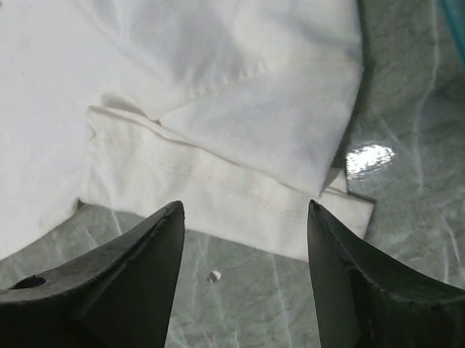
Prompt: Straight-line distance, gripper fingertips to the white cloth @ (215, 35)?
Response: Measured at the fingertips, my distance to the white cloth @ (215, 35) is 0.106 m.

